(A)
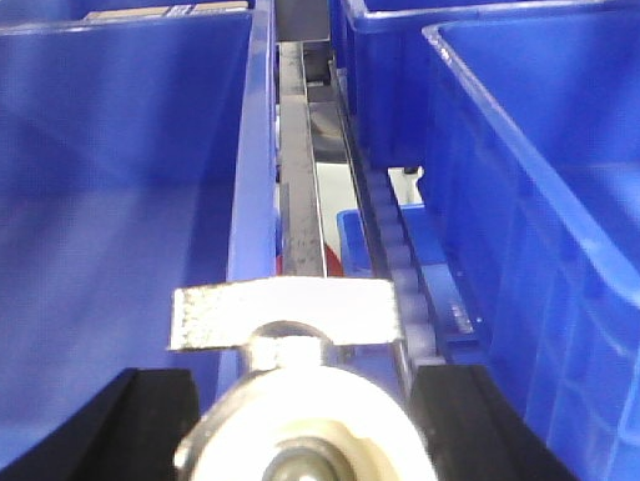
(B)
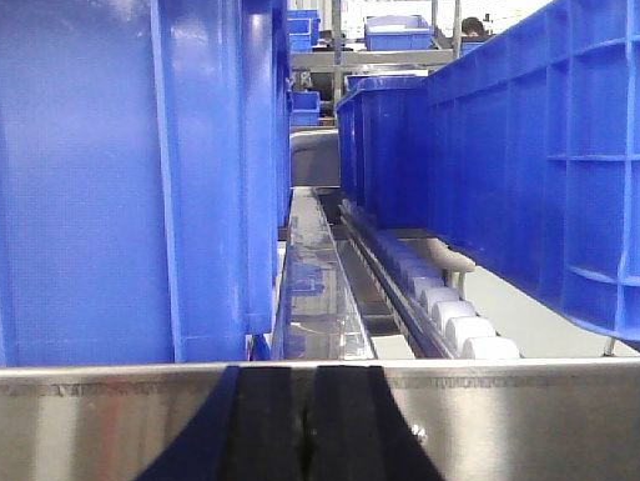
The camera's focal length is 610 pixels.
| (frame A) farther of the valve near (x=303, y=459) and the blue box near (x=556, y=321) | the blue box |
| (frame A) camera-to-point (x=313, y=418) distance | 9.6 cm |
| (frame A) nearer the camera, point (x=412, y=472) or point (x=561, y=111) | point (x=412, y=472) |
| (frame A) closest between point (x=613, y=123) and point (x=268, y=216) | point (x=268, y=216) |
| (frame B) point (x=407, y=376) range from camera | 23.4 cm |
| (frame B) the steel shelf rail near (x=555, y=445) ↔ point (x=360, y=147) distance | 63.2 cm |
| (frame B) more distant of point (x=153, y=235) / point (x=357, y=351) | point (x=357, y=351) |
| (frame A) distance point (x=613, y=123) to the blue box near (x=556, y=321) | 40.1 cm |
